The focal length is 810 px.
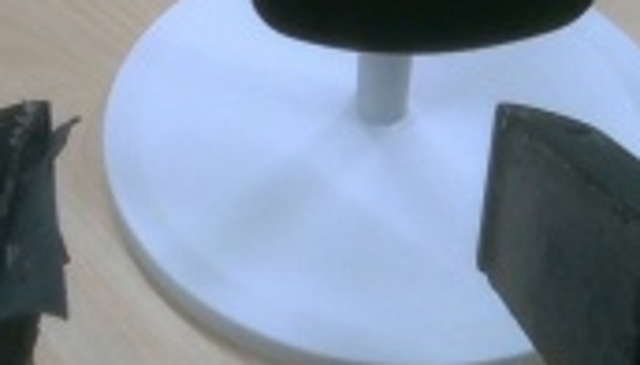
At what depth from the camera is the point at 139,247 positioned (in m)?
0.265

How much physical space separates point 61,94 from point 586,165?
27.0cm

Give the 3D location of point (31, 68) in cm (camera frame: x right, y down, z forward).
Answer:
(-12.3, -4.8, 33.1)

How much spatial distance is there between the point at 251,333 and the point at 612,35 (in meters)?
0.188

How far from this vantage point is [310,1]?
181 mm

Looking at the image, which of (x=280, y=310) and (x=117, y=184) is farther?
(x=117, y=184)

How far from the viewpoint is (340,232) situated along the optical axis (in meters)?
0.269

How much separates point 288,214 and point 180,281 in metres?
0.043

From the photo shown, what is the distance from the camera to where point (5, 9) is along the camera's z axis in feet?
1.169

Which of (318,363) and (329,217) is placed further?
(329,217)

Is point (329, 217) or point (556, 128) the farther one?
point (329, 217)

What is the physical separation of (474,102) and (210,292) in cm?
12.3

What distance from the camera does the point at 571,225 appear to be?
9.0cm

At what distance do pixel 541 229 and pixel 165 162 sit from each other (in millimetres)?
205

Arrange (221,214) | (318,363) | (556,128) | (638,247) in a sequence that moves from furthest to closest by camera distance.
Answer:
(221,214) → (318,363) → (556,128) → (638,247)

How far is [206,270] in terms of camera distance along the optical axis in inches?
10.15

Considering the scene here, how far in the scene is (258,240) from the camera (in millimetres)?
265

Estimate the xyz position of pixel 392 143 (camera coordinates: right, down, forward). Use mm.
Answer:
(25, -14, 294)

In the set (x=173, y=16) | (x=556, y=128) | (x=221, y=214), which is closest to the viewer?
(x=556, y=128)

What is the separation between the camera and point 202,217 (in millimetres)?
270

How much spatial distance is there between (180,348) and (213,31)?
136mm

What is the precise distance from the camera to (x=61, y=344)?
0.826ft

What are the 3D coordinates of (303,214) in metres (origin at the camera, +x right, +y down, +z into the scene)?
(-0.006, 0.010, 0.273)
